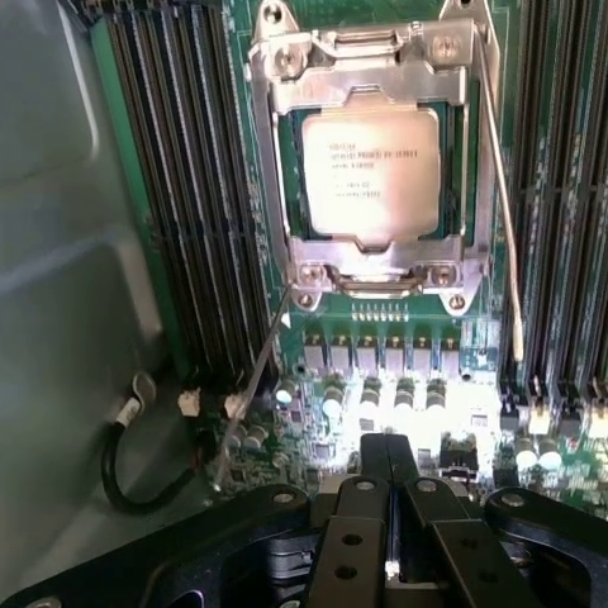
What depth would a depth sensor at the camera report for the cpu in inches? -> 6
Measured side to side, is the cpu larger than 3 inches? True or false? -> false
